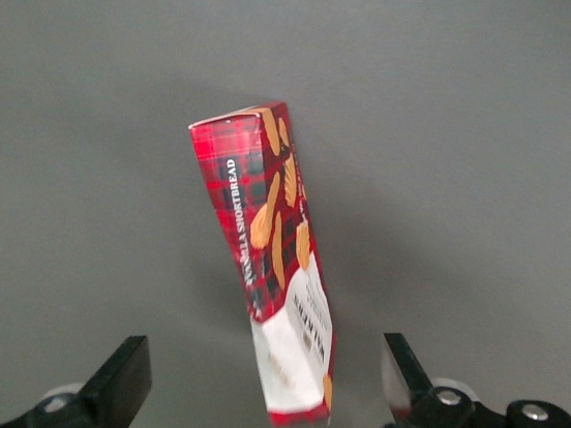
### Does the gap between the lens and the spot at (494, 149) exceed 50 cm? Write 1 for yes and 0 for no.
0

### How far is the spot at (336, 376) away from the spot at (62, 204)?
30.0 cm

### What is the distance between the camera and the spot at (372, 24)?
29.3 cm

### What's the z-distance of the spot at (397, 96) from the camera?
30.6 cm

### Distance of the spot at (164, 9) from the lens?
30.7 cm

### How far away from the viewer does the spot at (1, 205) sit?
37.1 cm

